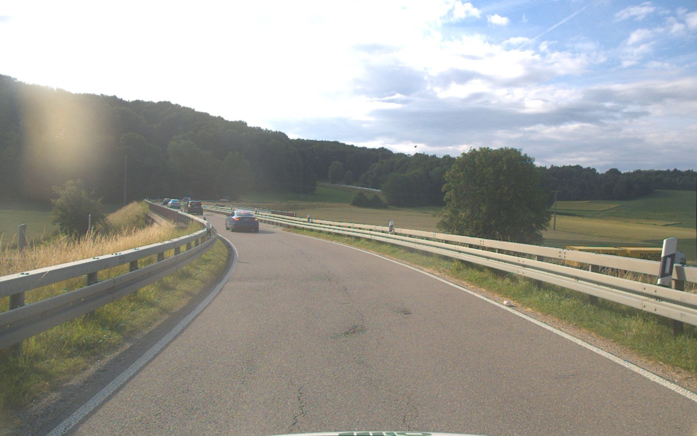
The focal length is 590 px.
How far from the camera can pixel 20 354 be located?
589cm

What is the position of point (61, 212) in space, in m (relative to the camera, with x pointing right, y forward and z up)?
(-39.33, 78.62, 0.20)

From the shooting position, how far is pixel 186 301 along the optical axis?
35.2ft

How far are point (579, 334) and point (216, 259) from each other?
43.6 feet

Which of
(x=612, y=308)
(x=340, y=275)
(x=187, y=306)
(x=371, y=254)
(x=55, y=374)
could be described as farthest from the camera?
(x=371, y=254)

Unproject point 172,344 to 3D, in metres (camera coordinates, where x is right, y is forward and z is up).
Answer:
(-2.24, 7.20, -1.52)

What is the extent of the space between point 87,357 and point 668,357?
20.1ft

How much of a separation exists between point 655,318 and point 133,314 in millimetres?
7074

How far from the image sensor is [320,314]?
29.9 ft

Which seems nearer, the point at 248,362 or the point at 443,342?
the point at 248,362

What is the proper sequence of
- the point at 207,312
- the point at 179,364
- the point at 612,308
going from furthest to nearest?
the point at 207,312 → the point at 612,308 → the point at 179,364

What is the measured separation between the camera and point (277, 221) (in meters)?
45.7

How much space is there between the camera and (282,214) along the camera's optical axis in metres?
49.1

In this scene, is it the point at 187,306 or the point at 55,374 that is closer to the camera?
the point at 55,374

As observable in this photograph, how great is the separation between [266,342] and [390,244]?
15130mm

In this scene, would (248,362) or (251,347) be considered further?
(251,347)

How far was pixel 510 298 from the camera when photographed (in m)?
10.5

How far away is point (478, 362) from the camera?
6075mm

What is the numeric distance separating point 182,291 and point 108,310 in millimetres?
3484

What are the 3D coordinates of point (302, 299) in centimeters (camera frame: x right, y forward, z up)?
(-93, 1060, -147)

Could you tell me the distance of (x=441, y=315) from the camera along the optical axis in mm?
8818

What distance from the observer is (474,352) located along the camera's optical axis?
6.50 m

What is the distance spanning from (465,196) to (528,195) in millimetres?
6159
